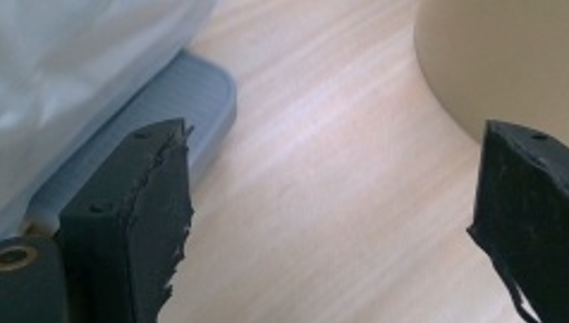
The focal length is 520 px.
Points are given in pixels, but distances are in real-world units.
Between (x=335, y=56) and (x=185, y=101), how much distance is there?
0.07m

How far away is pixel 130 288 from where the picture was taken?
0.07 metres

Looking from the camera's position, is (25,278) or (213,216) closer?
(25,278)

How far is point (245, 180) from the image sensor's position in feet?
0.58

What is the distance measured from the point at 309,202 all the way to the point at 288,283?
29mm

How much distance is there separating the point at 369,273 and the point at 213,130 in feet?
0.22

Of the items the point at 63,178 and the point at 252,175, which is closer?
the point at 63,178

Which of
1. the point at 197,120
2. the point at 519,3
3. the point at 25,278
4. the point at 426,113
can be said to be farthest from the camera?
the point at 426,113

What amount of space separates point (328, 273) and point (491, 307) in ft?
0.17

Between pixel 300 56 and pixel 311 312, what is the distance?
0.331 ft

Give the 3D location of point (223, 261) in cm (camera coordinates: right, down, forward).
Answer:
(-1.9, 3.0, 16.1)

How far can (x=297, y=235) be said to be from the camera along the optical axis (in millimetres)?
168

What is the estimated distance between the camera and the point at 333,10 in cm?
22.3

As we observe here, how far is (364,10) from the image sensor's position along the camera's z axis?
0.23 metres

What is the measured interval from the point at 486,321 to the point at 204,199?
0.315ft

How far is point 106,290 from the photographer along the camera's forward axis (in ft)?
0.22

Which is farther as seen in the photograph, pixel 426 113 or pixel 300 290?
pixel 426 113

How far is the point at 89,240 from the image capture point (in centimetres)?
6.7

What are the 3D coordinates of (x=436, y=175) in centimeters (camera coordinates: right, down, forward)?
(5.4, 0.5, 18.6)

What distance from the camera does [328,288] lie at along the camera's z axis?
0.16 metres

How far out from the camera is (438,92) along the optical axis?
0.20m

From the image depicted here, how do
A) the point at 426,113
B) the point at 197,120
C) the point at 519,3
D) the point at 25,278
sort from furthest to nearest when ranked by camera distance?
the point at 426,113 → the point at 197,120 → the point at 519,3 → the point at 25,278

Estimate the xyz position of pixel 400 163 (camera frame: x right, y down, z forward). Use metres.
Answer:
(0.042, 0.001, 0.186)
